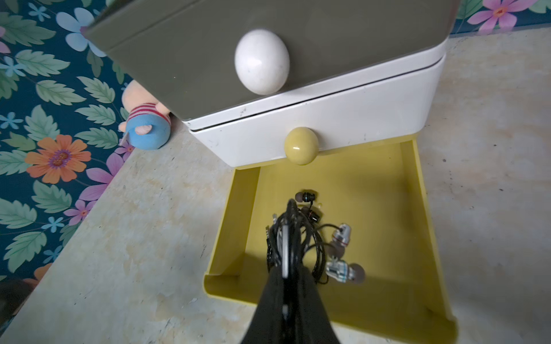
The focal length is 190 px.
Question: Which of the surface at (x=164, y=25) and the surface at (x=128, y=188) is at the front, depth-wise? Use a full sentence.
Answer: The nearer to the camera, of the surface at (x=164, y=25) and the surface at (x=128, y=188), is the surface at (x=164, y=25).

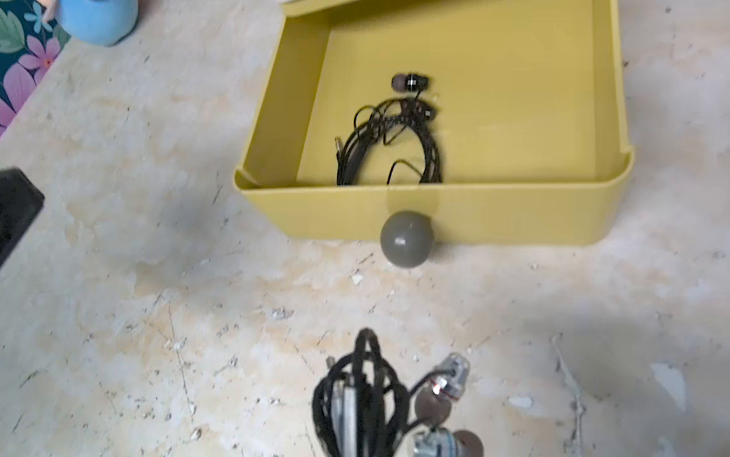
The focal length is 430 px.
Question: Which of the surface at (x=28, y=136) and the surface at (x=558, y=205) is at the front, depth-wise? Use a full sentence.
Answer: The nearer to the camera, of the surface at (x=28, y=136) and the surface at (x=558, y=205), is the surface at (x=558, y=205).

